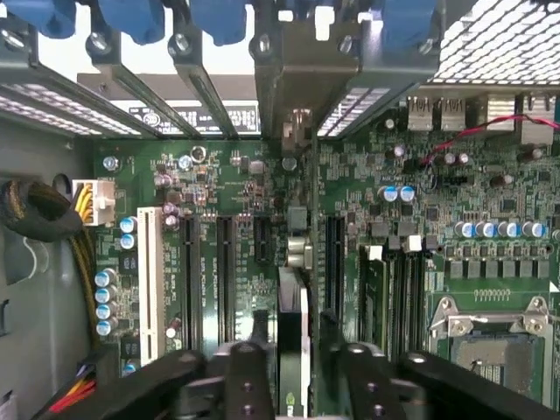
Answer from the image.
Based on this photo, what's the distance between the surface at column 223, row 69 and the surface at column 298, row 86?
2.2 centimeters.
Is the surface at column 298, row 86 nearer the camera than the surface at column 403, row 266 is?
Yes.
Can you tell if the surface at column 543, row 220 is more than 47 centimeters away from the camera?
No.
